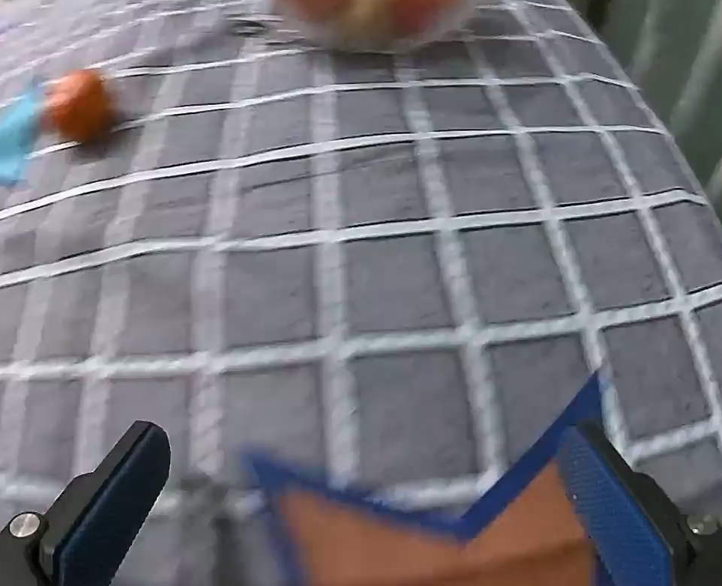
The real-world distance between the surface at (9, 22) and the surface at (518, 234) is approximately 580mm.
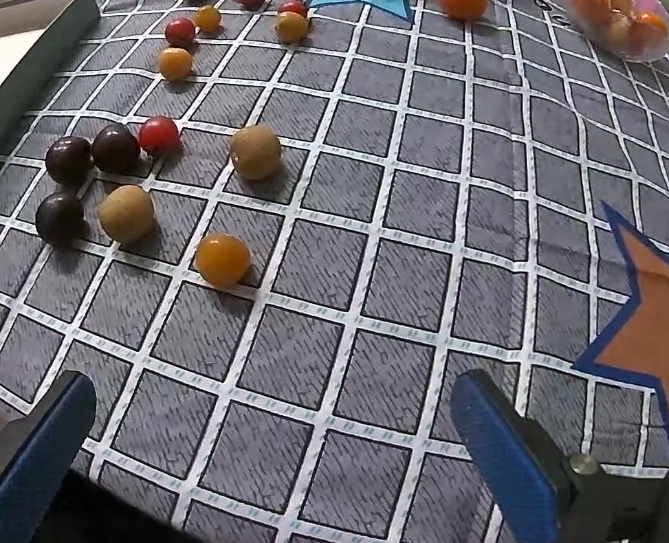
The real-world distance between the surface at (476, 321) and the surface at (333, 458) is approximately 82mm.
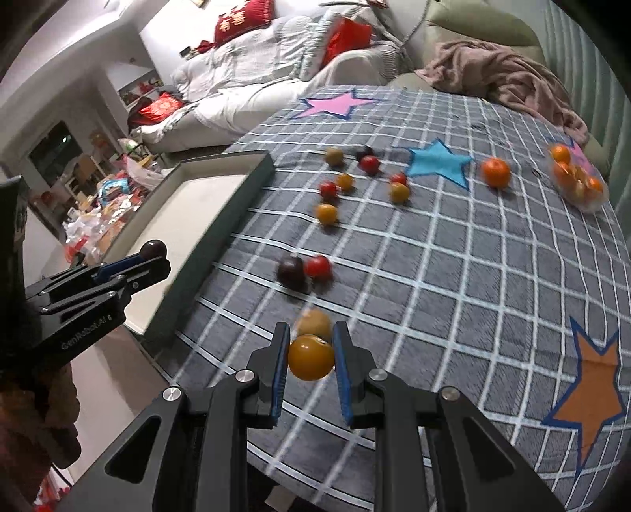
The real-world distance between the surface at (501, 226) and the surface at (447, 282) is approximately 102mm.
